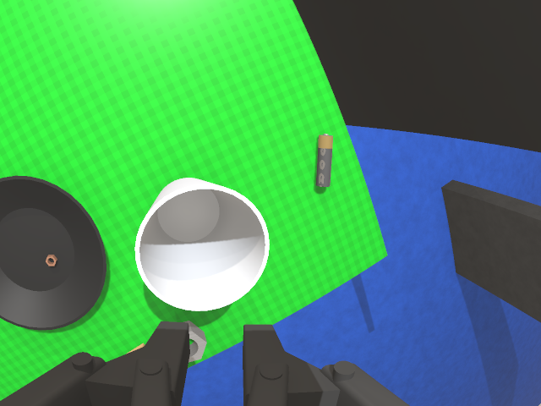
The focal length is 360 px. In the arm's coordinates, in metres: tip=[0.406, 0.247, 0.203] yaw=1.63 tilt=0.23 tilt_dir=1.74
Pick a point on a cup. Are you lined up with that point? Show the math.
Cup: pixel (201, 245)
Where the gripper would land: (172, 192)
Error right in the picture ≈ 0.027 m
Error up in the picture ≈ -0.062 m
Picture right, in the arm's axes = (cos(yaw), sin(yaw)) = (cos(1.63), sin(1.63)) = (-0.059, 0.998)
Picture up, in the arm's axes = (-sin(yaw), cos(yaw)) = (-0.998, -0.059)
Move = error right × picture right + error up × picture up = 0.027 × (-0.059, 0.998) + (-0.062) × (-0.998, -0.059) = (0.060, 0.031) m
Target = tip + move = (0.406, 0.247) + (0.060, 0.031) = (0.466, 0.278) m
Distance to move = √(0.060² + 0.031²) = 0.068 m
Lined up (within 0.02 m)? 0.068 ≥ 0.02, so no
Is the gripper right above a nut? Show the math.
Nut: pixel (49, 262)
Where the gripper would land: (172, 192)
Error right in the picture ≈ -0.119 m
Error up in the picture ≈ -0.076 m
Picture right, in the arm's axes = (cos(yaw), sin(yaw)) = (cos(1.63), sin(1.63)) = (-0.059, 0.998)
Picture up, in the arm's axes = (-sin(yaw), cos(yaw)) = (-0.998, -0.059)
Move = error right × picture right + error up × picture up = -0.119 × (-0.059, 0.998) + (-0.076) × (-0.998, -0.059) = (0.083, -0.114) m
Target = tip + move = (0.406, 0.247) + (0.083, -0.114) = (0.489, 0.133) m
Distance to move = √(0.083² + (-0.114)²) = 0.141 m
Lined up (within 0.02 m)? 0.141 ≥ 0.02, so no
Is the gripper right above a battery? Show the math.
Battery: pixel (324, 160)
Where the gripper would land: (172, 192)
Error right in the picture ≈ 0.146 m
Error up in the picture ≈ 0.015 m
Picture right, in the arm's axes = (cos(yaw), sin(yaw)) = (cos(1.63), sin(1.63)) = (-0.059, 0.998)
Picture up, in the arm's axes = (-sin(yaw), cos(yaw)) = (-0.998, -0.059)
Move = error right × picture right + error up × picture up = 0.146 × (-0.059, 0.998) + 0.015 × (-0.998, -0.059) = (-0.024, 0.145) m
Target = tip + move = (0.406, 0.247) + (-0.024, 0.145) = (0.382, 0.392) m
Distance to move = √((-0.024)² + 0.145²) = 0.147 m
Lined up (within 0.02 m)? 0.147 ≥ 0.02, so no
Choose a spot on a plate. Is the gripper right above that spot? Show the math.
Plate: pixel (20, 248)
Where the gripper would land: (172, 192)
Error right in the picture ≈ -0.148 m
Error up in the picture ≈ -0.061 m
Picture right, in the arm's axes = (cos(yaw), sin(yaw)) = (cos(1.63), sin(1.63)) = (-0.059, 0.998)
Picture up, in the arm's axes = (-sin(yaw), cos(yaw)) = (-0.998, -0.059)
Move = error right × picture right + error up × picture up = -0.148 × (-0.059, 0.998) + (-0.061) × (-0.998, -0.059) = (0.070, -0.144) m
Target = tip + move = (0.406, 0.247) + (0.070, -0.144) = (0.476, 0.103) m
Distance to move = √(0.070² + (-0.144)²) = 0.160 m
Lined up (within 0.02 m)? 0.160 ≥ 0.02, so no
